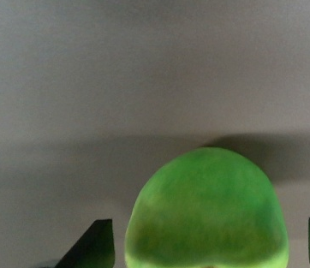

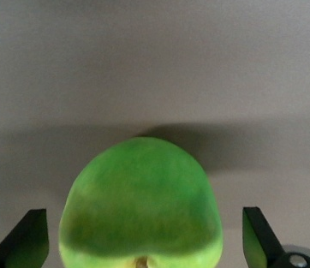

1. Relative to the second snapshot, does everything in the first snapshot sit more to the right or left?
right
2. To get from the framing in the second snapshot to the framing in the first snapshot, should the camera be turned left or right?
left
